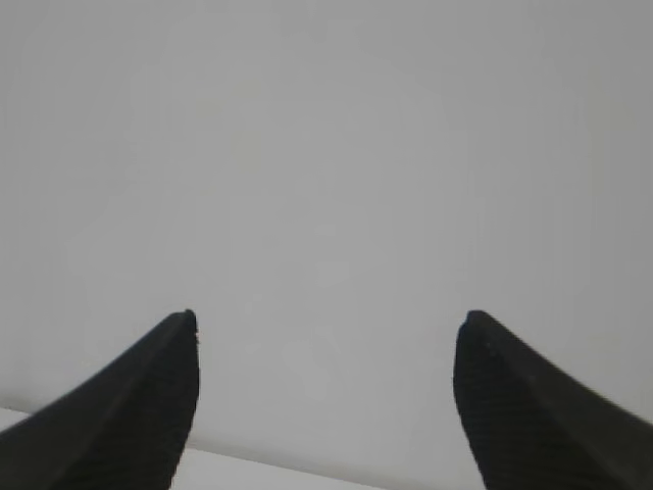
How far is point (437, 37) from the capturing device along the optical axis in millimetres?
493

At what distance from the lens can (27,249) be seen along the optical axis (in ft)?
1.915

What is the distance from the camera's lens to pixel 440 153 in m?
0.508

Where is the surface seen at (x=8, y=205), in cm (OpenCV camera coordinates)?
(-36.5, -2.3, 57.6)

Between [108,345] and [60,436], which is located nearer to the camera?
[60,436]

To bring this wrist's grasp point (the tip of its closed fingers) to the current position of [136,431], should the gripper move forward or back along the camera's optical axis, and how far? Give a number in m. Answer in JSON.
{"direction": "back", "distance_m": 0.036}

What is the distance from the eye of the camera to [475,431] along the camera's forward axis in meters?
0.108

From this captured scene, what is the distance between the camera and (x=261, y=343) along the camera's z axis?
1.881 feet

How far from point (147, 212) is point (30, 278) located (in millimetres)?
174

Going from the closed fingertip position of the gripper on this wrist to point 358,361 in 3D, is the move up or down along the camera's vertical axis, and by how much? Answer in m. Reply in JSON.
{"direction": "down", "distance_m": 0.127}

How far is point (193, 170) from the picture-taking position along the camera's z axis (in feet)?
1.762

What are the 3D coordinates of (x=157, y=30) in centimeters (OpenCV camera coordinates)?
(-17.7, -20.2, 52.1)

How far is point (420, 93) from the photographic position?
50.3 cm

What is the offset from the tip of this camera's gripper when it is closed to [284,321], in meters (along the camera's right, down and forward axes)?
(-0.049, 0.081, 0.440)

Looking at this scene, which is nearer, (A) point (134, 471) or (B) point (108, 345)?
(A) point (134, 471)

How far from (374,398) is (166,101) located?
39.9 centimetres

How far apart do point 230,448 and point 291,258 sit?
10.35 inches

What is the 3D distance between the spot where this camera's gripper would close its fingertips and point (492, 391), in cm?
4.1

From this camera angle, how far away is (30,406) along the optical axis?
0.648 metres

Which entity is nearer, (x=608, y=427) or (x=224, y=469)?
(x=608, y=427)

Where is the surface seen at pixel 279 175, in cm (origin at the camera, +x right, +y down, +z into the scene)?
(-5.3, -5.4, 52.7)

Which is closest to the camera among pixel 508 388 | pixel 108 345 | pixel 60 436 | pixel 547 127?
pixel 60 436

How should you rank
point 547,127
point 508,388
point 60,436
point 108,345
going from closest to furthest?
1. point 60,436
2. point 508,388
3. point 547,127
4. point 108,345

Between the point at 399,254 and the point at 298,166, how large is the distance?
5.53 inches

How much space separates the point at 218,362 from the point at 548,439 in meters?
0.554

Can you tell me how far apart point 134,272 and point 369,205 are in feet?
0.915

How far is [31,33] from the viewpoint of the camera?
53.6 cm
